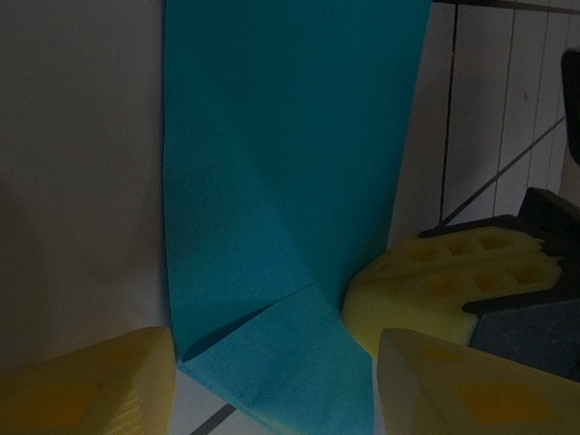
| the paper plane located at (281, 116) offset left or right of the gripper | 0.2 cm right. |
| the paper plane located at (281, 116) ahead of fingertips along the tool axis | 4.4 cm. |
